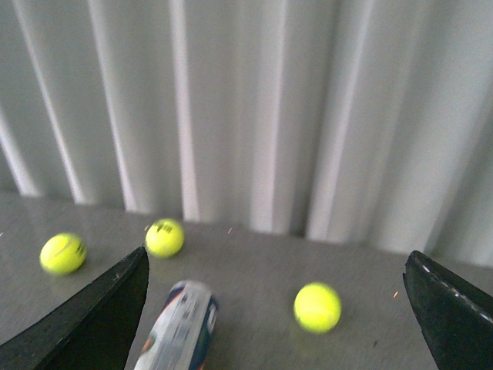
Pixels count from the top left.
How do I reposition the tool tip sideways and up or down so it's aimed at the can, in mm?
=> left 90 millimetres, then down 267 millimetres
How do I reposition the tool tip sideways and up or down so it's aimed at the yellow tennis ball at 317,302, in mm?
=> right 93 millimetres, then down 292 millimetres
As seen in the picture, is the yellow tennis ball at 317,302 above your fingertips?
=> no
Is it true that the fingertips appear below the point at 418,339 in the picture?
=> no
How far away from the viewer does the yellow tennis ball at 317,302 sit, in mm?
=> around 439 millimetres
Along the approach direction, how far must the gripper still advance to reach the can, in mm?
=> around 143 millimetres
